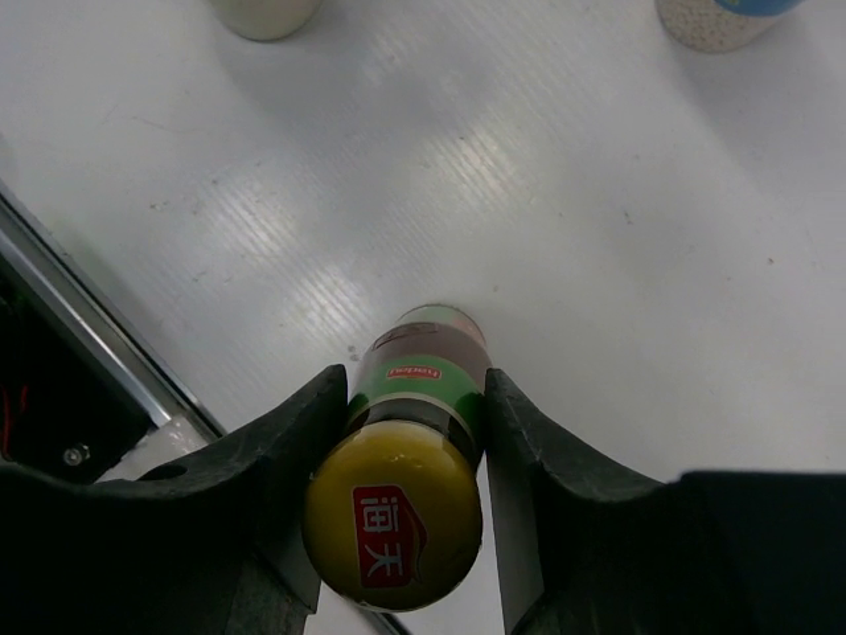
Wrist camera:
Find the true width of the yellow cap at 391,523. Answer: 33 millimetres.
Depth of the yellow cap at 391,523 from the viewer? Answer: 95 millimetres.
